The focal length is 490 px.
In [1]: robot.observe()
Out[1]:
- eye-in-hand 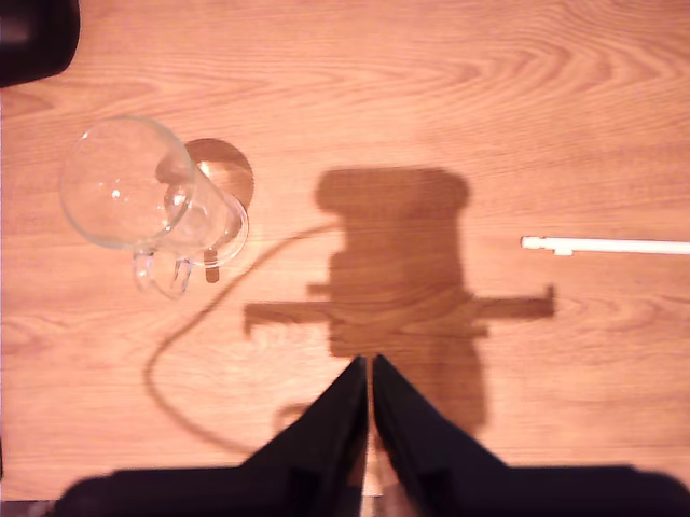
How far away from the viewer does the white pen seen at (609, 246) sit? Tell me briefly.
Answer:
I'd estimate 32.0 cm.
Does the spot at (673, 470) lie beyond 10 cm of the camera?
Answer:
yes
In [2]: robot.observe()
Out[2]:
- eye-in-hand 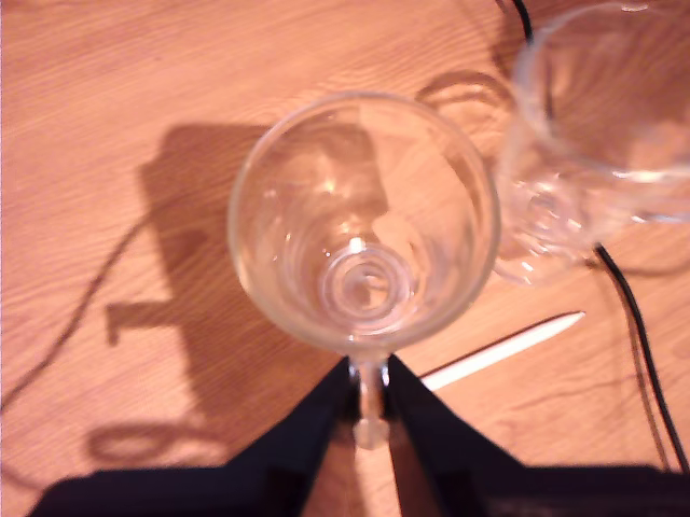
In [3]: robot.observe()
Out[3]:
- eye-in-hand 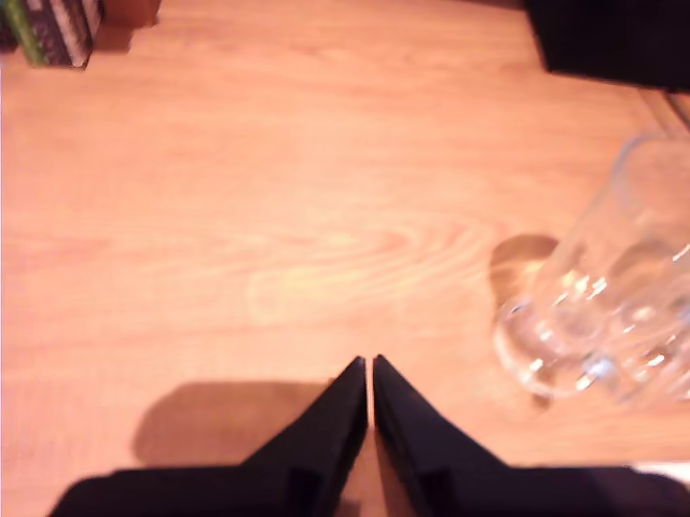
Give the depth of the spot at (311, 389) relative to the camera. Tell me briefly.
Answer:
It's 21.2 cm away.
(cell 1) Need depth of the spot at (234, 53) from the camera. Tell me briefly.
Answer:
Looks like 35.7 cm.
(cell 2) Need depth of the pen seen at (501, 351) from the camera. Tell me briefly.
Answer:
It's 27.1 cm away.
